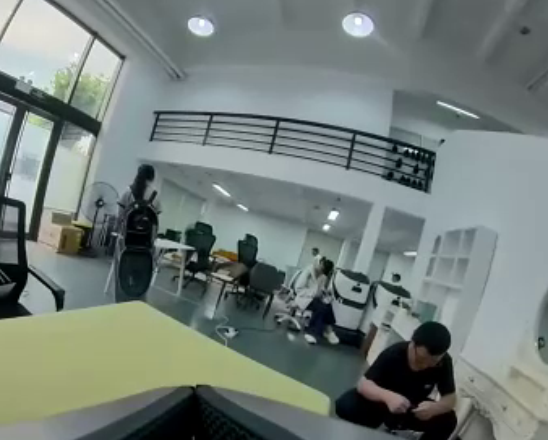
> What is the depth value of the surface at [373, 338]? No need to be exact. Say it as you would aloud.
three hundred twenty centimetres
> Which one is closer up, the surface at [70, 241] or the surface at [363, 129]?
the surface at [70, 241]
> How much deeper does the surface at [127, 57] sit in the image than the surface at [260, 338]? No need to be exact. Say it as you would aloud.
one hundred seventy-three centimetres
> How far away does the surface at [381, 101] sit from the point where this was shot? No need to be exact. Say it as you would aloud.
four hundred ninety-six centimetres
> Please give distance of the surface at [373, 338] from the surface at [363, 129]. No need to be exact. Say it as you would aloud.
three hundred seventy-eight centimetres
